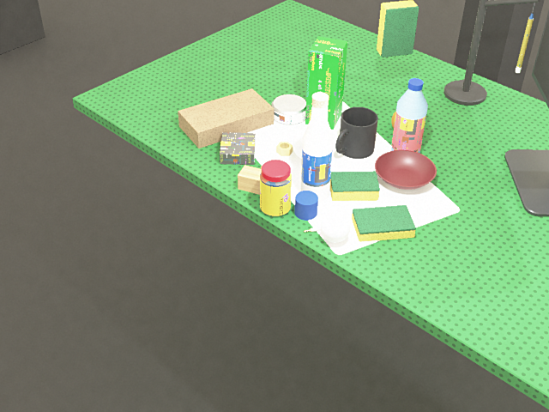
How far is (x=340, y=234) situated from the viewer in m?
1.376

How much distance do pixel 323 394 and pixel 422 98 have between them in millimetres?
972

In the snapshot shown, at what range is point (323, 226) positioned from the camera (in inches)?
54.49

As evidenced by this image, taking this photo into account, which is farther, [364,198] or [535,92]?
[535,92]

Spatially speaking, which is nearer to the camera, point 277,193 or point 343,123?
point 277,193

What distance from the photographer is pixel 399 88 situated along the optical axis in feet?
6.055

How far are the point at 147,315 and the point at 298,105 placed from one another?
964 millimetres

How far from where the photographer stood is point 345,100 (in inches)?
70.86

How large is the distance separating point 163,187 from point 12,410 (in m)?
1.047

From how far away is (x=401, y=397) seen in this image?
211.0 centimetres

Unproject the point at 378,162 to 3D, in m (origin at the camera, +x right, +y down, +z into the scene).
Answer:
(0.221, -0.092, 1.567)

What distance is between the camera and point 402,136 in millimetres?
1581

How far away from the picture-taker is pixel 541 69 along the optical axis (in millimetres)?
1628

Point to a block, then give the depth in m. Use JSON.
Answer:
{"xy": [250, 179], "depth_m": 1.504}

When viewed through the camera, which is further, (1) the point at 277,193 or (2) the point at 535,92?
(2) the point at 535,92

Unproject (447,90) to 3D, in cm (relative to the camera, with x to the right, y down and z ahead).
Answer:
(42.4, -28.3, 181.5)

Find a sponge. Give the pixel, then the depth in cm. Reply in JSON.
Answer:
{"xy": [383, 223], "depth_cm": 141.5}

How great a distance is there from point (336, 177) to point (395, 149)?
0.586 ft

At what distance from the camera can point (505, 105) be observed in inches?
70.58
